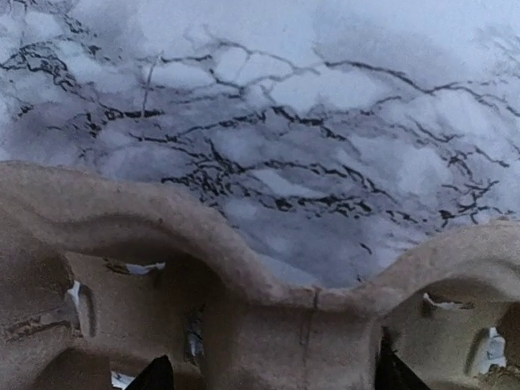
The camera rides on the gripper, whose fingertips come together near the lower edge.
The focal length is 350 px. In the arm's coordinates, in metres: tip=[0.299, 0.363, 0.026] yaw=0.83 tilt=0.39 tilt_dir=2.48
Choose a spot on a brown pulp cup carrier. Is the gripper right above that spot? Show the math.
Brown pulp cup carrier: pixel (284, 374)
Where the gripper would land: (274, 376)
Error right in the picture: about 0.003 m
Error up in the picture: about 0.015 m
Picture right, in the arm's axes = (cos(yaw), sin(yaw)) = (cos(0.83), sin(0.83)) = (0.675, 0.738)
Picture up, in the arm's axes = (-sin(yaw), cos(yaw)) = (-0.738, 0.675)
Move = error right * picture right + error up * picture up = 0.003 * (0.675, 0.738) + 0.015 * (-0.738, 0.675) = (-0.009, 0.012) m
Goal = tip + move = (0.299, 0.363) + (-0.009, 0.012) = (0.290, 0.375) m
Distance to move = sqrt((-0.009)^2 + 0.012^2) = 0.015 m
Lined up (within 0.02 m)? 0.015 < 0.02, so yes
